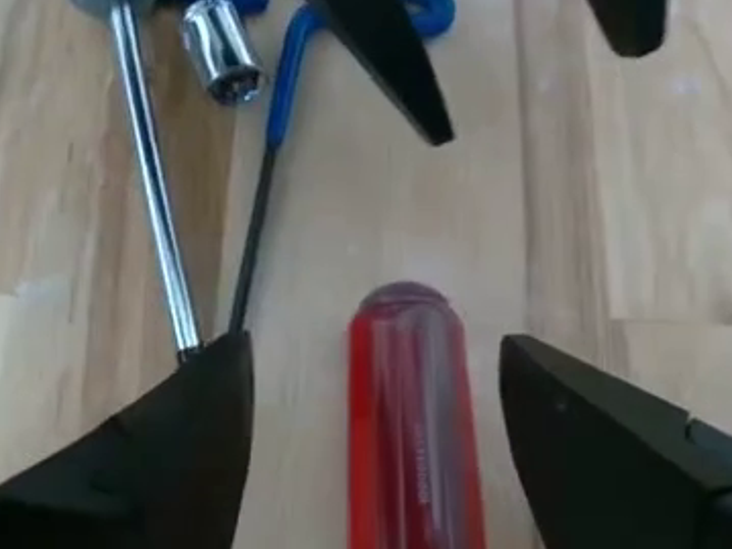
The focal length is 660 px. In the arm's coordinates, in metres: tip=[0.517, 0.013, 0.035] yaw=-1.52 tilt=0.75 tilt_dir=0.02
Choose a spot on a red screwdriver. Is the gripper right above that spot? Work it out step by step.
Red screwdriver: at (416, 490)
Spot straight below the gripper: (371, 385)
Offset right in the picture ≈ 0.007 m
Offset up in the picture ≈ -0.018 m
Picture right, in the arm's axes = (cos(yaw), sin(yaw)) = (cos(-1.52), sin(-1.52)) = (0.051, -0.999)
Picture up, in the arm's axes = (-sin(yaw), cos(yaw)) = (0.999, 0.051)
Move = offset right × picture right + offset up × picture up = 0.007 × (0.051, -0.999) + (-0.018) × (0.999, 0.051) = (-0.018, -0.008) m
New position = tip + move = (0.517, 0.013) + (-0.018, -0.008) = (0.499, 0.005) m
Length of the move = √((-0.018)² + (-0.008)²) = 0.01970 m
Lined up (within 0.02 m)? 0.01970 < 0.02, so yes
